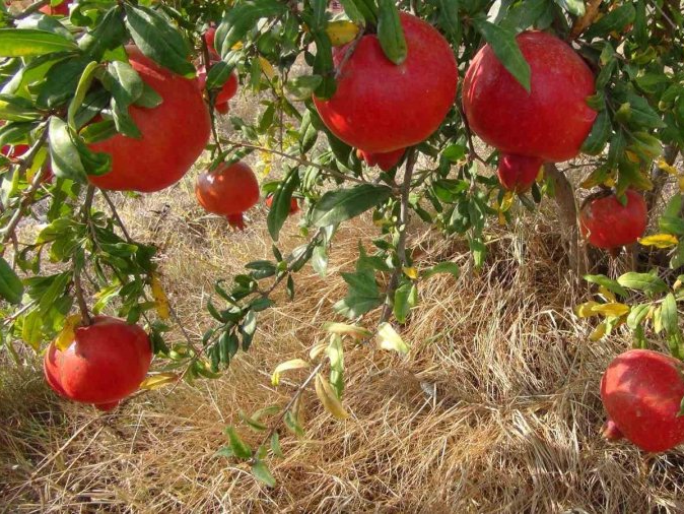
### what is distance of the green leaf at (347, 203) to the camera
approximately 25.4in

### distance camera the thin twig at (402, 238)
approximately 25.7in

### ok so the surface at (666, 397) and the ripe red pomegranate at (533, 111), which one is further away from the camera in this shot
the surface at (666, 397)

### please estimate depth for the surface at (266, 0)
approximately 19.4in

